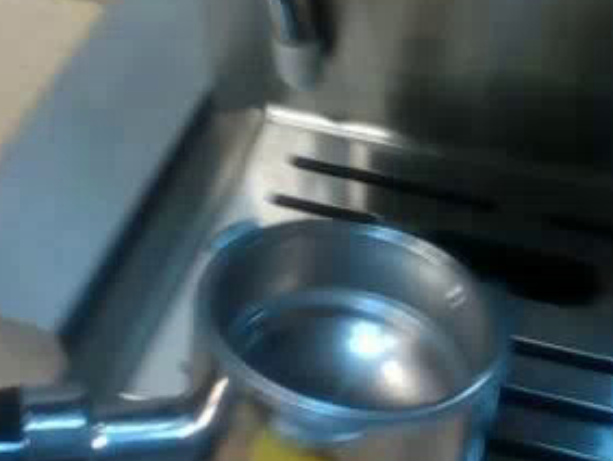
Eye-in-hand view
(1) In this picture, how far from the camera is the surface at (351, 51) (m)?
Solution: 0.388m
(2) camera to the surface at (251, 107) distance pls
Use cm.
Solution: 42.2cm
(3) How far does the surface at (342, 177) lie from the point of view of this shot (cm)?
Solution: 39.7cm
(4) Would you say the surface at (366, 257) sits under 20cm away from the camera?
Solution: Nope
